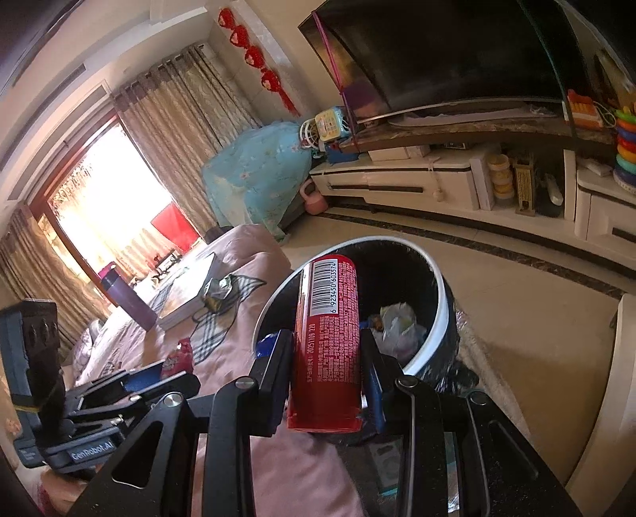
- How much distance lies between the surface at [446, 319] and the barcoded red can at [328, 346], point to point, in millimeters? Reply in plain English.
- A string stretched from the surface at [446, 319] to the barcoded red can at [328, 346] would measure 113 mm.
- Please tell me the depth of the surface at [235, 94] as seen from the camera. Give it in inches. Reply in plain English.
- The camera is separated from the surface at [235, 94] by 76.1 in.
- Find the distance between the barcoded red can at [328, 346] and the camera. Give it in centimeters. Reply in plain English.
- The barcoded red can at [328, 346] sits 9.9 cm from the camera.
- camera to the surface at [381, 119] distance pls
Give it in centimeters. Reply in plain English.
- In camera coordinates, the surface at [381, 119] has a depth of 109.5 cm.
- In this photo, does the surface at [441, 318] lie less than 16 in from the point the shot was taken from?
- Yes.
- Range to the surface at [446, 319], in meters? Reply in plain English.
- The surface at [446, 319] is at a depth of 0.166 m.
